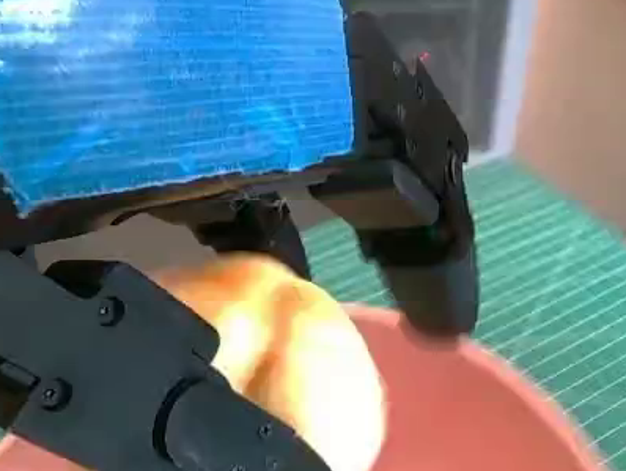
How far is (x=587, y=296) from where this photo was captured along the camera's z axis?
348mm

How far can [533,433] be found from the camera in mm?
195

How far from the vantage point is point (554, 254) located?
38.0cm

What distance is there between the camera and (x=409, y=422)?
0.762 feet

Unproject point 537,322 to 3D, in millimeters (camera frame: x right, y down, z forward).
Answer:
(126, 48, 337)

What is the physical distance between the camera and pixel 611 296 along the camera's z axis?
1.137 ft

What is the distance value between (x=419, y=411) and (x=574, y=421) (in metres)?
0.105

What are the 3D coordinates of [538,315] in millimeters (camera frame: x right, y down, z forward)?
(128, 45, 341)

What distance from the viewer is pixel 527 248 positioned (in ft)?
1.269

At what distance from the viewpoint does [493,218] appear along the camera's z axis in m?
0.413

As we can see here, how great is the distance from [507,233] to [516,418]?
0.710ft

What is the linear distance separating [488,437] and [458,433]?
13 mm

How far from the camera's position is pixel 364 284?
37.5 centimetres

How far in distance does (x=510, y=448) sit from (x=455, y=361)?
3.4cm

